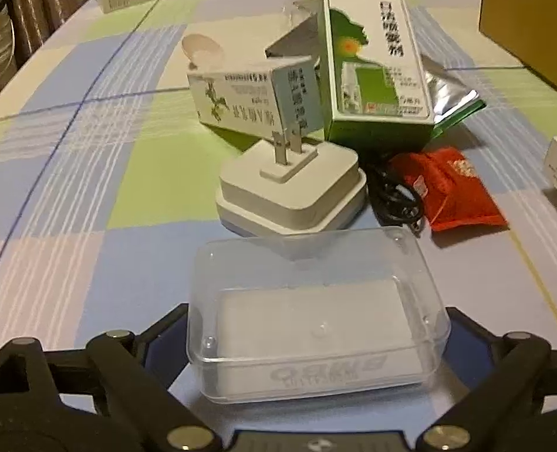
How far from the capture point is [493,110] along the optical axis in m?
0.30

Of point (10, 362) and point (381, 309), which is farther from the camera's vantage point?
point (381, 309)

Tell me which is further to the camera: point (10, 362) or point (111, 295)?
point (111, 295)

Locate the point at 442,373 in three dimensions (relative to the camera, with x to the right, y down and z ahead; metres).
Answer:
(0.062, 0.058, 0.155)

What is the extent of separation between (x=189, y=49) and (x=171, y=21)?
159 millimetres

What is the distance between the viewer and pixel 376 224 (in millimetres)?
219

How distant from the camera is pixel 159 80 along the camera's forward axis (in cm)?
37.0

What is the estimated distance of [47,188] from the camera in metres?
0.27

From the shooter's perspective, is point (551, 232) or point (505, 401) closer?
point (505, 401)

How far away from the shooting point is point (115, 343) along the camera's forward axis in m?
0.10

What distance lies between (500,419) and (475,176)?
0.18 meters

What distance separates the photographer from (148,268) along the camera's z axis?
0.691 ft

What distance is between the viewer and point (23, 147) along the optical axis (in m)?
0.32

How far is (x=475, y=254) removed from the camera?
198 millimetres

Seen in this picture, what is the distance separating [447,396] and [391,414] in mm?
23

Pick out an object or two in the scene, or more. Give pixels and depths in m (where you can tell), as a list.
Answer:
- silver pouch (448, 92): 0.252 m
- clear plastic box (316, 312)
- white plug adapter (291, 191): 0.200 m
- black cable (394, 200)
- red packet (457, 189): 0.205 m

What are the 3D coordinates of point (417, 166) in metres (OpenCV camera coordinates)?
(0.073, -0.031, 0.222)
